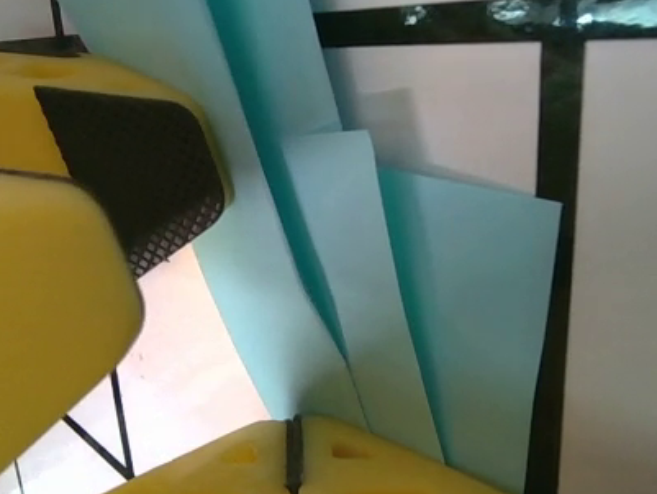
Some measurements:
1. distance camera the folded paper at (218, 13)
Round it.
8 centimeters.
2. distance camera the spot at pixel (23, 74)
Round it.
9 centimeters.
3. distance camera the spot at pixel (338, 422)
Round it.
9 centimeters.
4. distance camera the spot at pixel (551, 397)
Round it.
7 centimeters.
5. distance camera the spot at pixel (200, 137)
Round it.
8 centimeters.
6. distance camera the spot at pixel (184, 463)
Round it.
8 centimeters.
